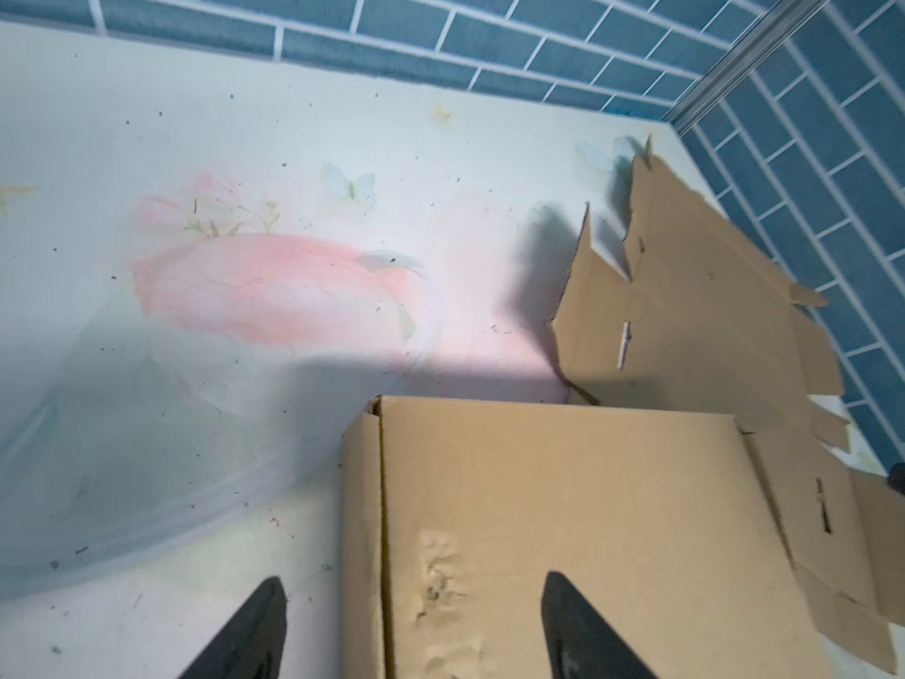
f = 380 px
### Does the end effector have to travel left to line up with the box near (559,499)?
nope

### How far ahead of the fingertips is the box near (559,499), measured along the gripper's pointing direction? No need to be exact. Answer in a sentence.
The along-axis distance from the fingertips to the box near (559,499) works out to 8cm.

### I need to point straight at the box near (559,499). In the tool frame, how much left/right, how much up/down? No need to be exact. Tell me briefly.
Go 8cm right and 5cm down.

